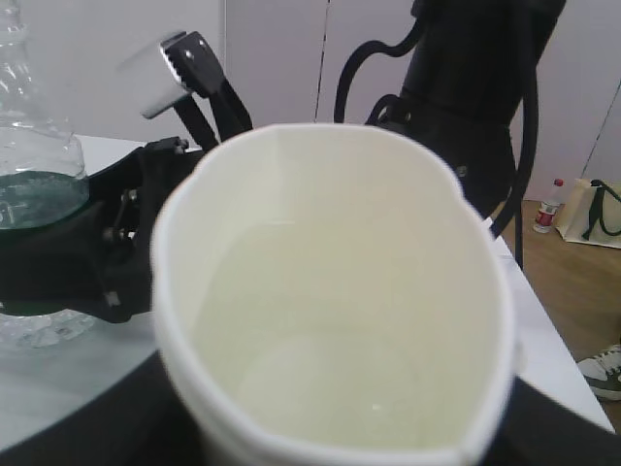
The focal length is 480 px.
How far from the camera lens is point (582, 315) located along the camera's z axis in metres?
1.39

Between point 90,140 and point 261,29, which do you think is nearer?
point 90,140

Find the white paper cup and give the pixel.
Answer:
(330, 290)

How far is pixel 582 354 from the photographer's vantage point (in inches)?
48.85

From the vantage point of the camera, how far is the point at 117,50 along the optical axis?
2.900 feet

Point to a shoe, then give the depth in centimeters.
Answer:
(602, 374), 109.8 centimeters

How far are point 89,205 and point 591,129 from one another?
202.9 cm

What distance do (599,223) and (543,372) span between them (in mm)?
1737

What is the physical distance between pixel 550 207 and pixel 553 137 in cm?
27.5

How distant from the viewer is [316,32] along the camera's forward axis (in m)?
1.78

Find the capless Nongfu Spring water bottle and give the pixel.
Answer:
[30, 165]

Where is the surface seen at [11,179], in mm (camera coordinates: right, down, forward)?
(-134, -17, 215)

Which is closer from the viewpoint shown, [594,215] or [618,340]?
[618,340]

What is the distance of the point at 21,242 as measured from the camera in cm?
22.0

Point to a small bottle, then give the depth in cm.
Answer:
[549, 204], 186.7 cm

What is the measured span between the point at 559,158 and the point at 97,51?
174.2 centimetres

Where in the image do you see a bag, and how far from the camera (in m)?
(598, 209), 1.738 m

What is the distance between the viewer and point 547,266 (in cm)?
161.3

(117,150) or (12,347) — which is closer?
(12,347)

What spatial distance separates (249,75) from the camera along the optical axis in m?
1.88

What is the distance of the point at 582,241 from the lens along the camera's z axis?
179.4 centimetres

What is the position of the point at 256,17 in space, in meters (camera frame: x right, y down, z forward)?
(-0.199, -0.734, 1.772)
